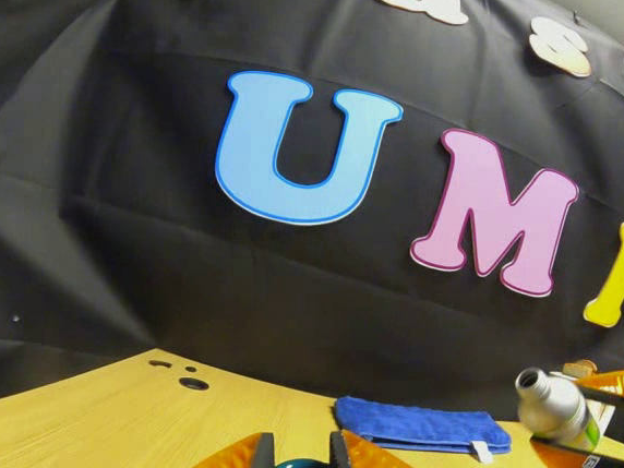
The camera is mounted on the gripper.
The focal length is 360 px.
| deeper of the wooden table at pixel (x=63, y=452) and the folded blue cloth at pixel (x=422, y=426) | The folded blue cloth |
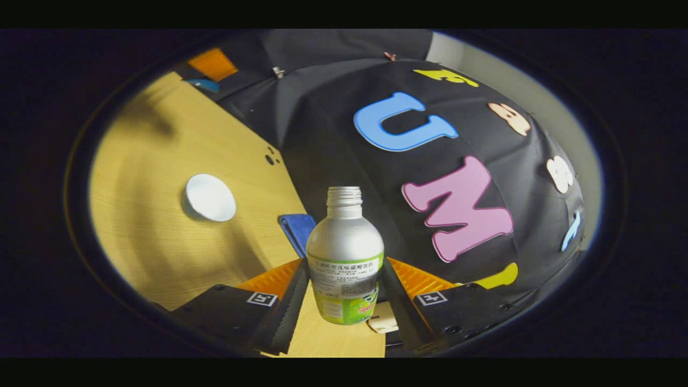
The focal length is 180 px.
| deeper of point (x=406, y=319) and point (x=474, y=256) | Point (x=474, y=256) |
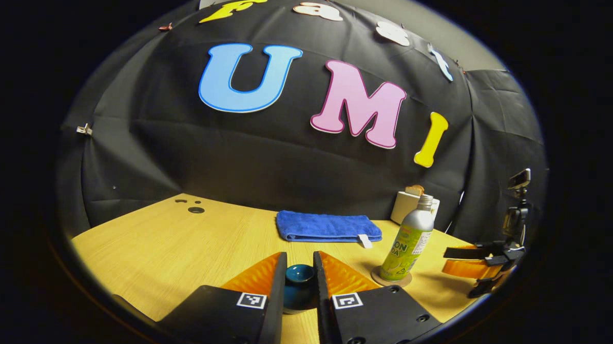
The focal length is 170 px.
| deeper of the wooden table at pixel (x=177, y=247) and the teal teacup lid at pixel (x=300, y=273) | The wooden table |
